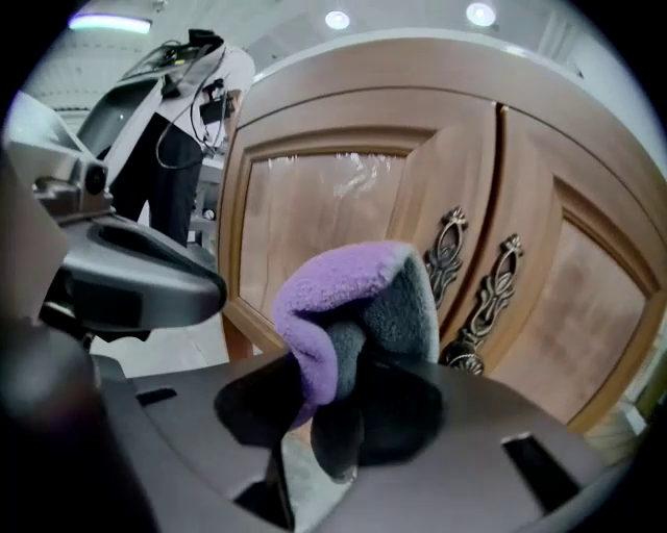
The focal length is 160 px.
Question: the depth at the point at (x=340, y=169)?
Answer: Looks like 10.5 centimetres.

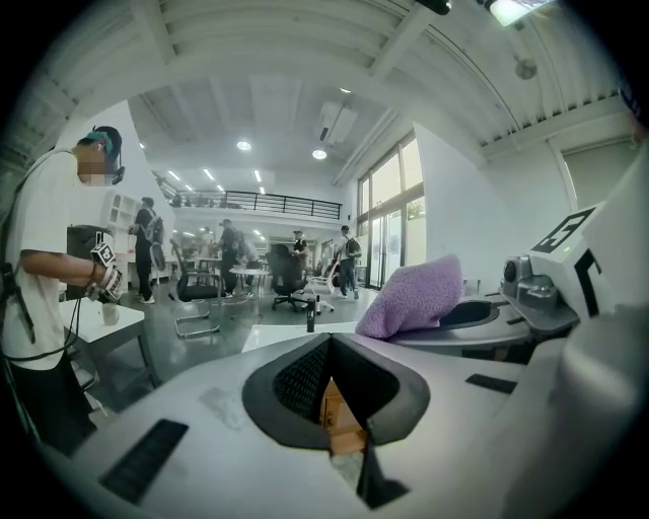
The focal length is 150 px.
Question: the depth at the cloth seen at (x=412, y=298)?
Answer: Looks like 9.3 centimetres.

